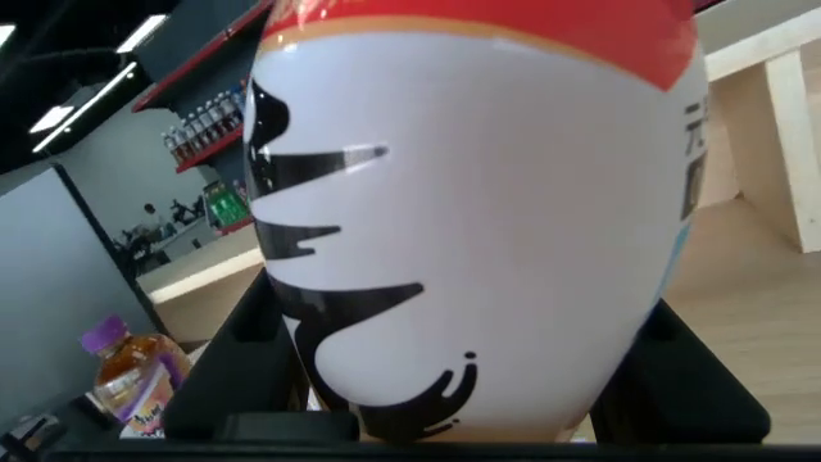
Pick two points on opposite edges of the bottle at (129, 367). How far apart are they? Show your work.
Physical size ≈ 6.2 cm
Opposite edges: (112, 411), (143, 335)
Size in the image = √((143 − 112)² + (411 − 335)²) = 82 px
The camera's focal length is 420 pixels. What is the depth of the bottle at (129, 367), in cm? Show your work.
Distance from the camera = focal length × physical size / size in the image = 420 × 6.2 / 82 = 31.8 cm
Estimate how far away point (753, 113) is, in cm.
31.0
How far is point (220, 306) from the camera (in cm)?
67.6
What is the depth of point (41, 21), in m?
2.39
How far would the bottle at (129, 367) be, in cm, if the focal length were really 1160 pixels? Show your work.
Distance from the camera = focal length × physical size / size in the image = 1160 × 6.2 / 82 = 87.7 cm
